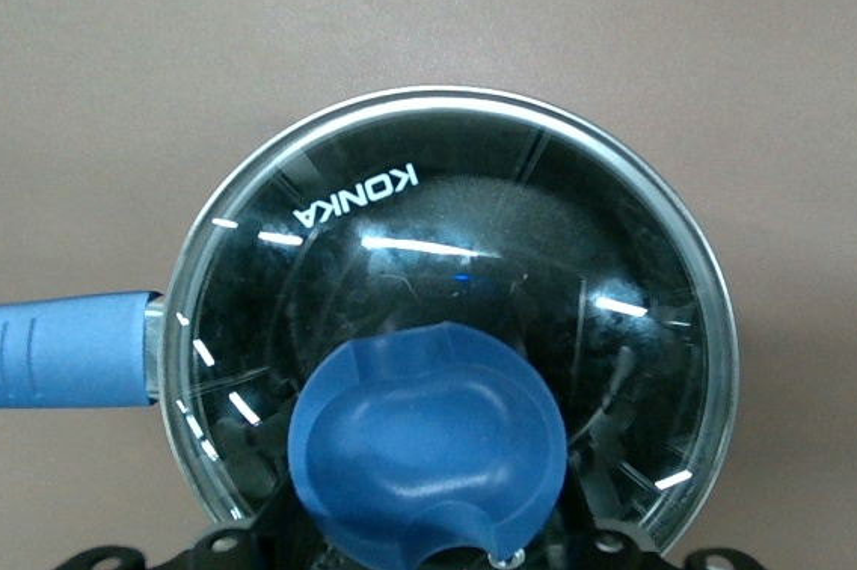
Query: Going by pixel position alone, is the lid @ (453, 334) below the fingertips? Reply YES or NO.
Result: NO.
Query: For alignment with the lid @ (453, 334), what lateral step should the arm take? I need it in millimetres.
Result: It comes to 6 mm to the right.
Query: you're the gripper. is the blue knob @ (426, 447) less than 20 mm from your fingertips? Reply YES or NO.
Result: NO
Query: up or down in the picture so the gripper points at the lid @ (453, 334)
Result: The answer is up.
